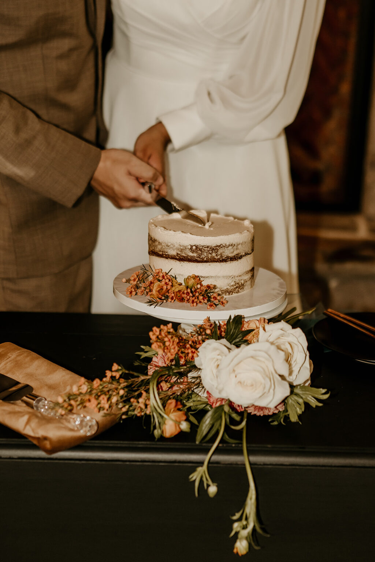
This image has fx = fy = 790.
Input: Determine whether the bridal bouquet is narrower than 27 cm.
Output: nope
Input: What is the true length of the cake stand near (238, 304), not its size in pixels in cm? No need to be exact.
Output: 24
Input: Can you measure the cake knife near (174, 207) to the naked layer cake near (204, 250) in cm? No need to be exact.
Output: 21
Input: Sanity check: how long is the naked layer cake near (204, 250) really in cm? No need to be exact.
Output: 16
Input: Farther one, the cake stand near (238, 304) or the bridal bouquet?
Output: cake stand
